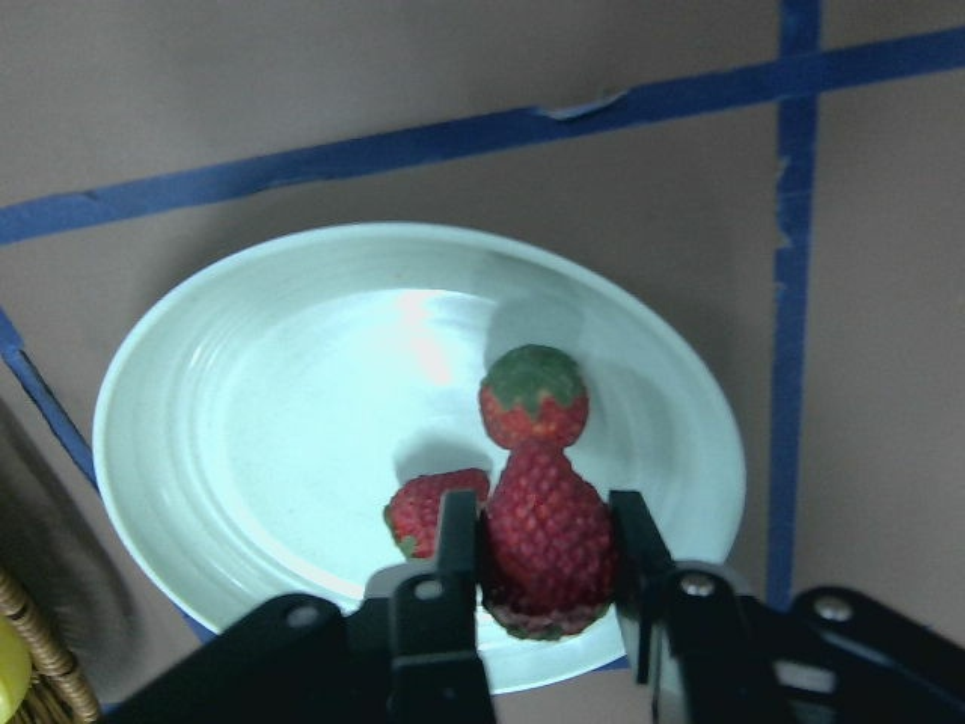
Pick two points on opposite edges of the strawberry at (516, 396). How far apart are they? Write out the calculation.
True span ≈ 3.0 cm
Edges: (478, 398), (585, 393)
Span in pixels = √((585 − 478)² + (398 − 393)²) = 107 px
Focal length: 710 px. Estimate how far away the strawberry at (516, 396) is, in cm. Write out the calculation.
Distance = focal length × true span ÷ span in pixels = 710 × 3.0 ÷ 107 = 19.9 cm
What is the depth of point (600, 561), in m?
0.140
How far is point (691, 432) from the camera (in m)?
0.214
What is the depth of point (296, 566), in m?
0.261
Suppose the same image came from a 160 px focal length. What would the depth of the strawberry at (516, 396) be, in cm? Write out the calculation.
Distance = focal length × true span ÷ span in pixels = 160 × 3.0 ÷ 107 = 4.5 cm
